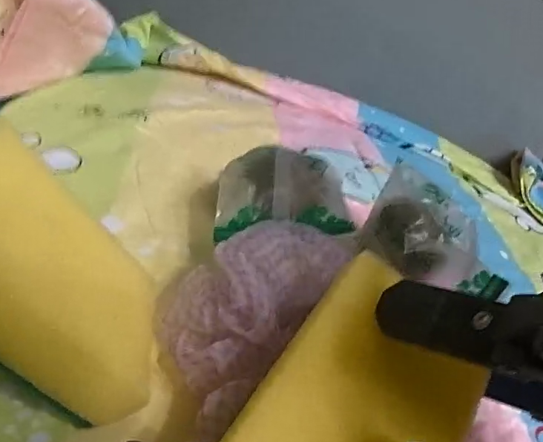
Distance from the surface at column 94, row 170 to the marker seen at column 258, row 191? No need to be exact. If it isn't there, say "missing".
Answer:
missing
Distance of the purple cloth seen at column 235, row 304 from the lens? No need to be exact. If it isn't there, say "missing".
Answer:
Maybe 0.16 meters.
